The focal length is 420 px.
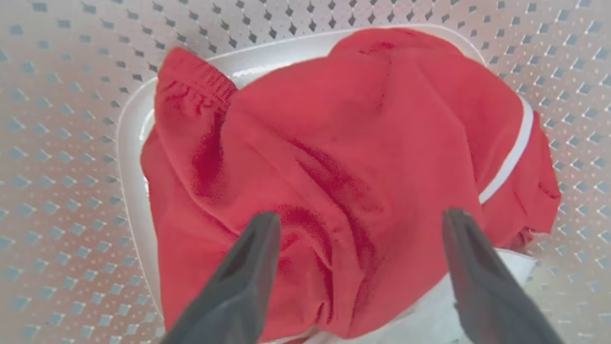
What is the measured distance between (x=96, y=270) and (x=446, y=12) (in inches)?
9.48

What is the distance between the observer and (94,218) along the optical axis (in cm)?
22.7

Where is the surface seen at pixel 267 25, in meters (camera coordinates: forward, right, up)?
(0.253, -0.022, 0.084)

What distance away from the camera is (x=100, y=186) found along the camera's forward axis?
233 millimetres

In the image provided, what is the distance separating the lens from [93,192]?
9.00 inches

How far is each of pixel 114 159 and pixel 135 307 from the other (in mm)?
80

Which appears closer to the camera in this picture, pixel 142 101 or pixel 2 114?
pixel 2 114

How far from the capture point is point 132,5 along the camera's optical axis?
0.692 feet

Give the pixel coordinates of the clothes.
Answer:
(357, 150)

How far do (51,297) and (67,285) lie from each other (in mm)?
10

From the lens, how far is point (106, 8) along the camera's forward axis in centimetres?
20.5

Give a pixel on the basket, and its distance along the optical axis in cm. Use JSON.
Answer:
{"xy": [87, 116], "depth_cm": 22.4}

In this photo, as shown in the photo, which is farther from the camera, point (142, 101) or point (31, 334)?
point (142, 101)

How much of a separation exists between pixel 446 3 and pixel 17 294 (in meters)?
0.255

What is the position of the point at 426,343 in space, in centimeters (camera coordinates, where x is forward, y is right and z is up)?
(22.0, 6.7, -9.6)

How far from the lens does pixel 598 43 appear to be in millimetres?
197

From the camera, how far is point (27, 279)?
0.604ft

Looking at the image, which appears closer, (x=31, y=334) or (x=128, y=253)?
(x=31, y=334)

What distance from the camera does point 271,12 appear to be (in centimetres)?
24.2
